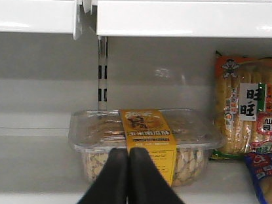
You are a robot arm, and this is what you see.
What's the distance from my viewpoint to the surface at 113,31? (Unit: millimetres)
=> Close to 253 millimetres.
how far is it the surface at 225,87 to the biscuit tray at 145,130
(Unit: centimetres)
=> Around 19.8 centimetres, point to point.
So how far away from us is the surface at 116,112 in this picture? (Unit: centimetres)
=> Somewhere near 58.7 centimetres.
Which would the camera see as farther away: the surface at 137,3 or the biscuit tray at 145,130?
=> The biscuit tray at 145,130 is more distant.
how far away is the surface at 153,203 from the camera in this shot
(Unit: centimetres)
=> It's about 8.0 centimetres away.
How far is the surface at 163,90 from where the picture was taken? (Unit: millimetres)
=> The camera is 665 millimetres from the surface at 163,90.
